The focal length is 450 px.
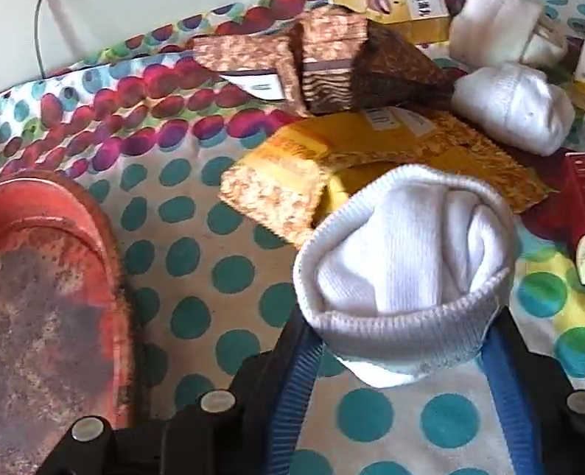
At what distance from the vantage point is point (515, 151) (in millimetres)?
237

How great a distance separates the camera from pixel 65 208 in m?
0.285

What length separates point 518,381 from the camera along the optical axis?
74 millimetres

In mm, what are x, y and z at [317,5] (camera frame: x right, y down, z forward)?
(14, -208, 371)

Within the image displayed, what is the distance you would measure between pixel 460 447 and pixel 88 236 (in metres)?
0.252

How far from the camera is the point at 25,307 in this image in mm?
273

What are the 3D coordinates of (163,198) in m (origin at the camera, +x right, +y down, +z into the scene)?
(-0.086, -0.024, 0.289)

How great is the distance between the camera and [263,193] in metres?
0.215

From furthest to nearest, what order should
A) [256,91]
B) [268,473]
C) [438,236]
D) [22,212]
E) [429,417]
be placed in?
[22,212] → [256,91] → [429,417] → [438,236] → [268,473]

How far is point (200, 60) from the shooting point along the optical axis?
0.794 ft

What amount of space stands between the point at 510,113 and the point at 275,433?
20.8cm

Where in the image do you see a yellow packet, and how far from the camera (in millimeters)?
(364, 157), 198 millimeters

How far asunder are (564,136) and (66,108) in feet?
1.340

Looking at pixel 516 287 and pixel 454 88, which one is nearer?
pixel 516 287

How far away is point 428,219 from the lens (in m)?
0.100

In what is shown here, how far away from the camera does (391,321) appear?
0.098 meters

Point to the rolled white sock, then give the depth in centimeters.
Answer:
(404,275), 10.0 centimeters

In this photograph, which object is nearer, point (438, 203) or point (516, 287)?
point (438, 203)

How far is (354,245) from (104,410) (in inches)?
7.36
